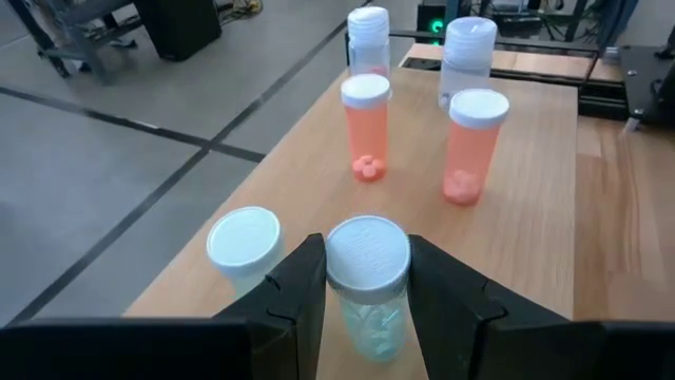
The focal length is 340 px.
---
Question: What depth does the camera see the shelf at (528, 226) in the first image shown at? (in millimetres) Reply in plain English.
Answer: The shelf at (528, 226) in the first image shown sits about 179 millimetres away.

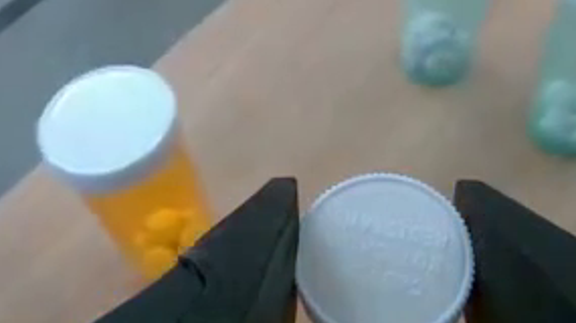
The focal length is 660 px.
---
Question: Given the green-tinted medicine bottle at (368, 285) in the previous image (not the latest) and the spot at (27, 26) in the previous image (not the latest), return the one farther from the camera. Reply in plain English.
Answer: That would be the spot at (27, 26) in the previous image (not the latest).

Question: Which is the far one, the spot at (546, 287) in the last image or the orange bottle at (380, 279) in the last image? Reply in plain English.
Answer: The more distant is the orange bottle at (380, 279) in the last image.

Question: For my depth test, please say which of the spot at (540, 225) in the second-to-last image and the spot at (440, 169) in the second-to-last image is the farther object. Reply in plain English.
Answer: The spot at (440, 169) in the second-to-last image is the more distant one.

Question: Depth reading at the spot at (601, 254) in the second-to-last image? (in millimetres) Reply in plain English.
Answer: 323 millimetres.

